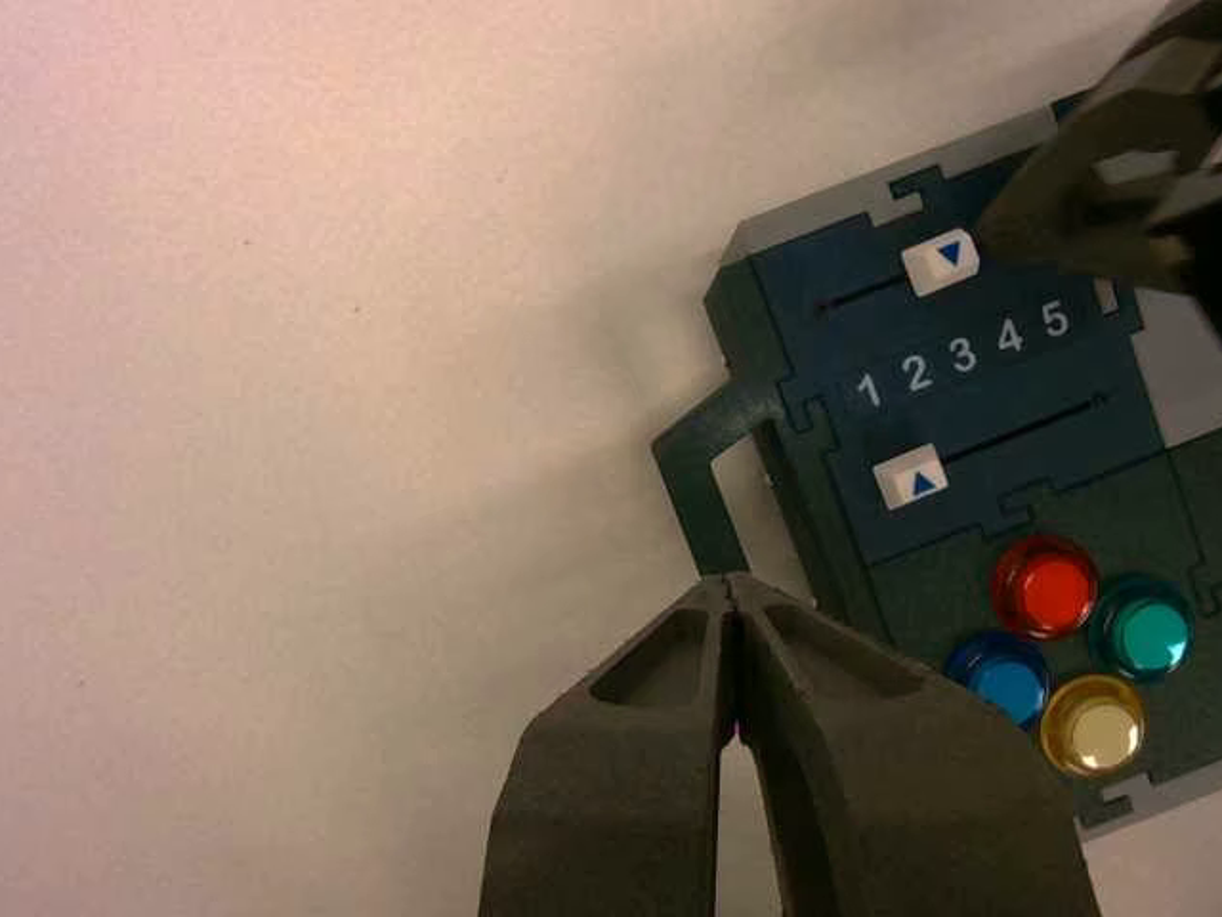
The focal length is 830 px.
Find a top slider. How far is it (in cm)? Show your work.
Position in the image: (942, 258)
Edges: (908, 275), (975, 248)
Size in the image = √((975 − 908)² + (275 − 248)²) = 72 px
True size ≈ 2.1 cm
Distance from the camera = focal length × true size ÷ size in the image = 830 × 2.1 ÷ 72 = 24.2 cm
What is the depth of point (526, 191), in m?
0.324
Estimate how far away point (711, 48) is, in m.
0.321
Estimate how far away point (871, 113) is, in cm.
32.5
